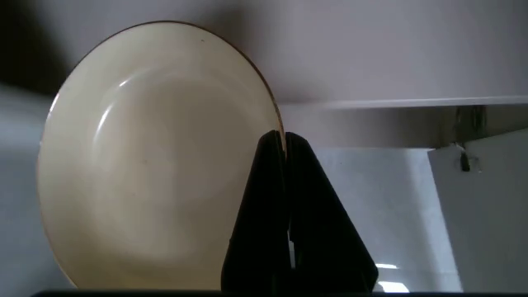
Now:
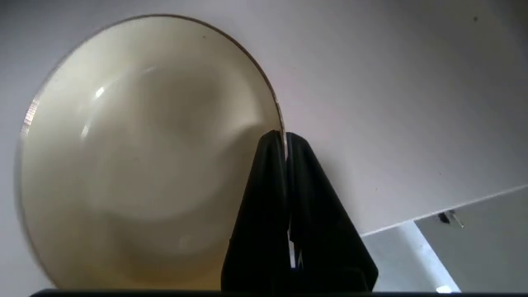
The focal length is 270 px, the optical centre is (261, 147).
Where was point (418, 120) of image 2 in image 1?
[488, 57]
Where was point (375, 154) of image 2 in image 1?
[444, 73]
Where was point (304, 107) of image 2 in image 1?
[401, 25]
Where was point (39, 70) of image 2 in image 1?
out of view
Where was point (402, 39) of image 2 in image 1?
out of view
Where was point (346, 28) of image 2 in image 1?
out of view
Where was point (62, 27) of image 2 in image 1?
out of view
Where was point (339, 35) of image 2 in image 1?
out of view
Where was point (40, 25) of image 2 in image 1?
out of view
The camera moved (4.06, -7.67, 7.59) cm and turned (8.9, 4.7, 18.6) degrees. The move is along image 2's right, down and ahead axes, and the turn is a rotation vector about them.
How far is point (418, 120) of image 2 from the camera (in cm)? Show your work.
In image 1: (488, 57)
Lens distortion: small
Corrected for the turn = (488, 57) rotated by (-8.9, -4.7, -18.6) degrees = (413, 48)
Parallax in y = 48 − 120 = -72 px
Pixels from centre = 48 − 147 = -99 px
Depth = (focal length × move down − pixels from centre × move ahead) / parallax = (270 × (-7.67) − (-99) × 7.59) / (-72) = (-2070.9 − (-751.41)) / (-72) = -1319.49 / (-72) = 18.3 cm
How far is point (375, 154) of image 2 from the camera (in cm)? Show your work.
In image 1: (444, 73)
Lens distortion: small
Corrected for the turn = (444, 73) rotated by (-8.9, -4.7, -18.6) degrees = (383, 72)
Parallax in y = 72 − 154 = -82 px
Pixels from centre = 72 − 147 = -75 px
Depth = (focal length × move down − pixels from centre × move ahead) / parallax = (270 × (-7.67) − (-75) × 7.59) / (-82) = (-2070.9 − (-569.25)) / (-82) = -1501.65 / (-82) = 18.3 cm
